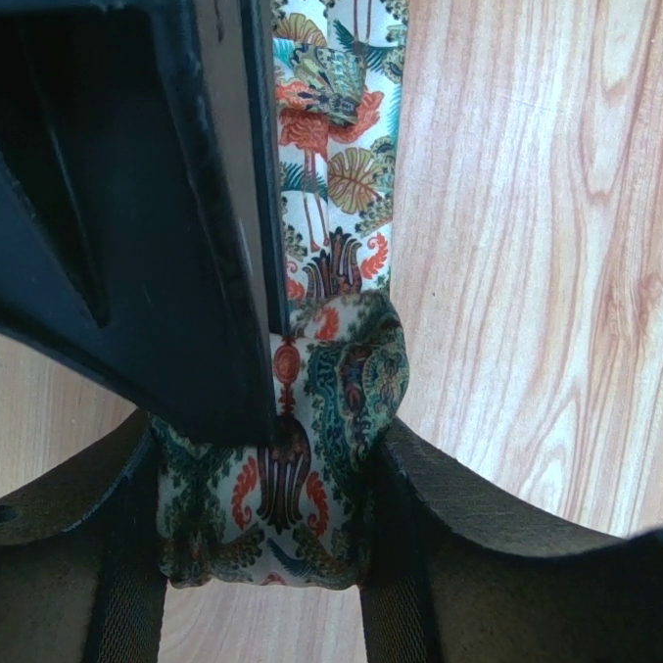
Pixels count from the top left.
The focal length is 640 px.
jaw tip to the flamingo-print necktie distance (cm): 4.5
